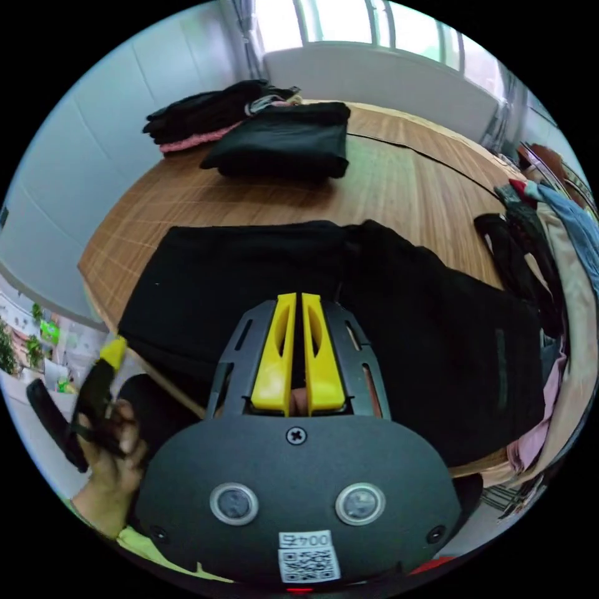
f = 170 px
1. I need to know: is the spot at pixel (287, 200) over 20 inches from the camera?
No.
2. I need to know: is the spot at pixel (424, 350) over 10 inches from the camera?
No.
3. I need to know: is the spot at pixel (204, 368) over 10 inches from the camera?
No.
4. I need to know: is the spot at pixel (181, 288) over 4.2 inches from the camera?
Yes.
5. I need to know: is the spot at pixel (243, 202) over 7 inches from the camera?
Yes.
